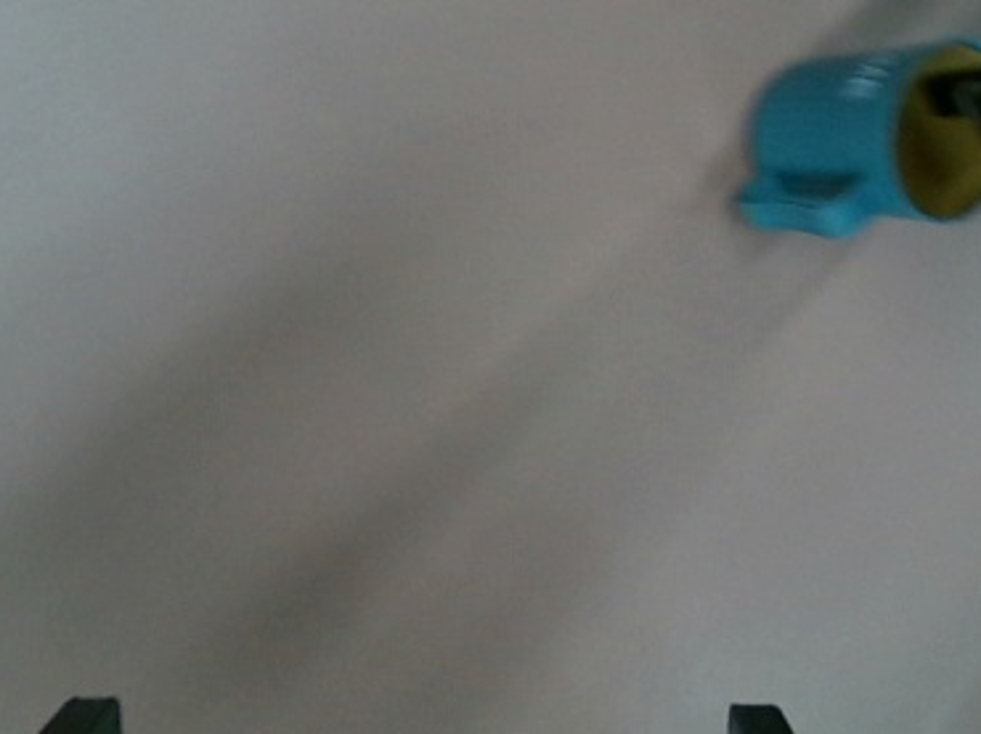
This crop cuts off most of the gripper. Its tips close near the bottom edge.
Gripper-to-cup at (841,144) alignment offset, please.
Right: 164 mm / up: 119 mm
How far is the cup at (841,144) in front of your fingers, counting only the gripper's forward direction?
300 mm
